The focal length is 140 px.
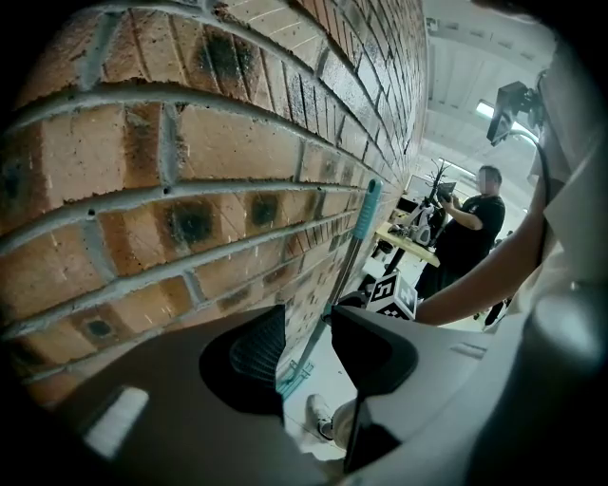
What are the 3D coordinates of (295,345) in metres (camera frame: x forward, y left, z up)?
(0.770, 0.062, -0.662)

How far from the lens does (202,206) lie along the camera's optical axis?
0.095m

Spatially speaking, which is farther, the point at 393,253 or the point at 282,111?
the point at 393,253

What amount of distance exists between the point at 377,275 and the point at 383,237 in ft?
2.967

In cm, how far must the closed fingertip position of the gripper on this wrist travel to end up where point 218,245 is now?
10.1

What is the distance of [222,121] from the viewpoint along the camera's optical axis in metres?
0.074

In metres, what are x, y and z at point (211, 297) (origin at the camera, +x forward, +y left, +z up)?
(0.137, 0.106, -0.065)

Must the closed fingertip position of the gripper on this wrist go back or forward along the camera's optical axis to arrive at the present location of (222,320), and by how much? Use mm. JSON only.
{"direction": "back", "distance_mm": 44}

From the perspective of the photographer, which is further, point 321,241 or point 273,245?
point 321,241

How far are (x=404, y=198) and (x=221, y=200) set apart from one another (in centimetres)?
316.9

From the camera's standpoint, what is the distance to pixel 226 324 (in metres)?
0.063

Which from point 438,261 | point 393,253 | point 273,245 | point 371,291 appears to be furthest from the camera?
point 393,253

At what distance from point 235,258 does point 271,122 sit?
0.447 ft

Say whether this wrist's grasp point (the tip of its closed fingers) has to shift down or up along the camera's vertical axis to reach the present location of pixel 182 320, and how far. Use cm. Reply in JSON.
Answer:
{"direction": "down", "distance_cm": 3.4}

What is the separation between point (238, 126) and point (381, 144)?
1.353 ft

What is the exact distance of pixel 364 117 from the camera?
0.674 ft

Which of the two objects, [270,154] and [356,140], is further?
[356,140]

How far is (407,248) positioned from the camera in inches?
41.75

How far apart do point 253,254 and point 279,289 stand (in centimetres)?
12.0

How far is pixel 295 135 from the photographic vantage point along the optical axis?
128mm

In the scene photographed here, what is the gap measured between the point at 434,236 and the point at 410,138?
92.3 centimetres

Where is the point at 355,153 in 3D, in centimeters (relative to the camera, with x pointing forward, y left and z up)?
(24.3, -9.5, 16.6)

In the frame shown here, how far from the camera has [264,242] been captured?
0.169 metres

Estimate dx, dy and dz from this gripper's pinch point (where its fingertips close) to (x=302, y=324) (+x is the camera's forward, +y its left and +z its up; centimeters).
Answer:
(47.7, 2.3, -32.5)

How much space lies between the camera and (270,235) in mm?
172

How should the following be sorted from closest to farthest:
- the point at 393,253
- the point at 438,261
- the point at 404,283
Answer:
the point at 404,283 < the point at 438,261 < the point at 393,253

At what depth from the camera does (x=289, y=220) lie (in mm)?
188
